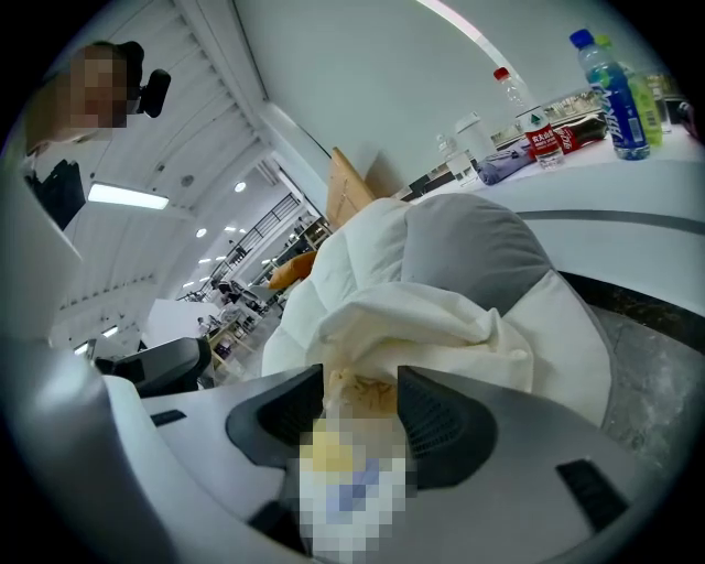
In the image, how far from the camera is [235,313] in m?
3.378

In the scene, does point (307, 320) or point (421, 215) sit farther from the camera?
point (307, 320)

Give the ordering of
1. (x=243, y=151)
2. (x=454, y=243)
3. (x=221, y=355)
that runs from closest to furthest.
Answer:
(x=454, y=243) < (x=243, y=151) < (x=221, y=355)

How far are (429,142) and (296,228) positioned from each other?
3114mm

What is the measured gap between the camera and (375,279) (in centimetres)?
39.0

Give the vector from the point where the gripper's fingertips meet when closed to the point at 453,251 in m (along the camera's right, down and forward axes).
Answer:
(0.145, -0.097, 0.100)

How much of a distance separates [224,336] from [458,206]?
3.489m

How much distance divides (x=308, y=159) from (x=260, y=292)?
5.888ft

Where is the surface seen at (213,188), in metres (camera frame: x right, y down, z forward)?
(-2.739, -1.854, 2.376)

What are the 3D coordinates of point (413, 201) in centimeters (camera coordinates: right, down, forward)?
(45.7, -62.9, 113.7)

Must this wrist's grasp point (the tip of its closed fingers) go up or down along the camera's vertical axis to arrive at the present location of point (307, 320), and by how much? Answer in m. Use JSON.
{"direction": "down", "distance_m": 0.089}

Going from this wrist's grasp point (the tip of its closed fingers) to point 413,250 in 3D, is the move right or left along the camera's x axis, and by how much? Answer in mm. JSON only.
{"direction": "right", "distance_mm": 118}

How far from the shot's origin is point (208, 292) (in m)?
4.330

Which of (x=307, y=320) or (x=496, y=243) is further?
(x=307, y=320)

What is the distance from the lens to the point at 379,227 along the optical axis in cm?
37.1

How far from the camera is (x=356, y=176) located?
3.318 ft

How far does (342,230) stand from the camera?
547mm

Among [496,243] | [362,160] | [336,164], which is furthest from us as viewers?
[362,160]

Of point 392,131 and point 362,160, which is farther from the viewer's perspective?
point 362,160

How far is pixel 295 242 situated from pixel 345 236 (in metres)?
3.430

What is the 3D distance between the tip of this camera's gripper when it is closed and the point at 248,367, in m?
3.229

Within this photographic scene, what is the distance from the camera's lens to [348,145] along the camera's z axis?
123.2cm

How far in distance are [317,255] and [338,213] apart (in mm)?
1743

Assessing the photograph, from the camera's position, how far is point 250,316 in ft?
13.244

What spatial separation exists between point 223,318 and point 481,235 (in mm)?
4379

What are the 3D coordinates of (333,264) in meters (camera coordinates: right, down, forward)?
(-0.068, -0.063, 0.550)

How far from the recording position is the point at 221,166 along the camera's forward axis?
7.216 ft
